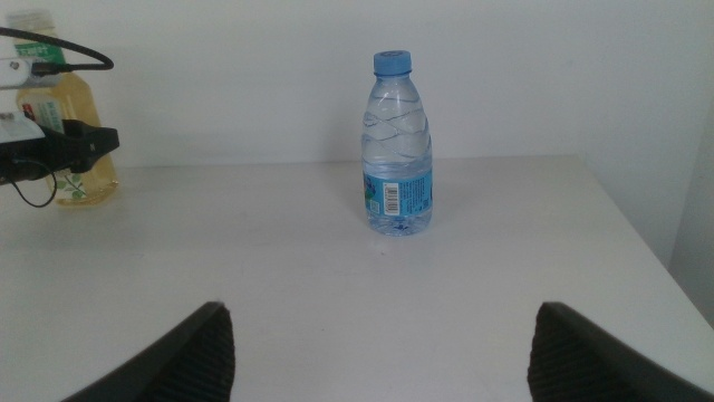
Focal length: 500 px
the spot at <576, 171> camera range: 600 mm
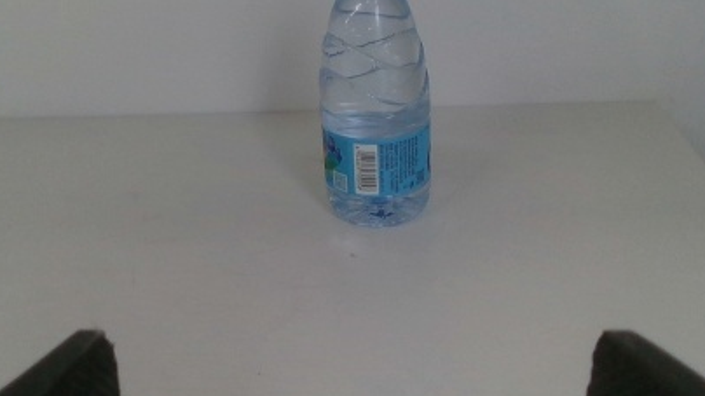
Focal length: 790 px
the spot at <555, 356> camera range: 384 mm
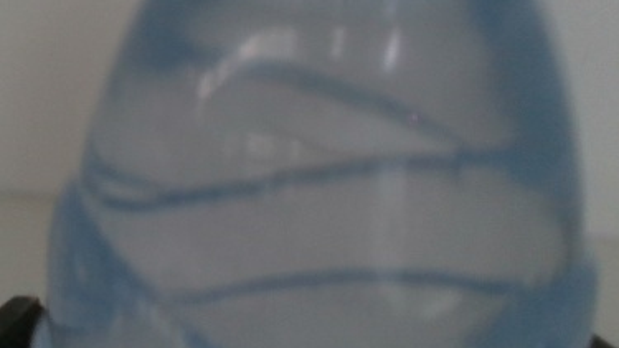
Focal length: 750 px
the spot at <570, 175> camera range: 284 mm
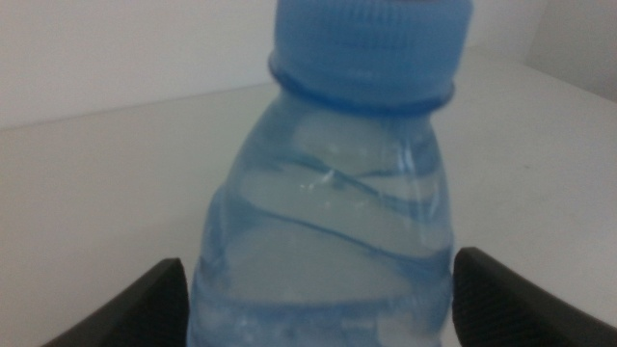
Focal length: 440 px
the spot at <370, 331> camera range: 202 mm
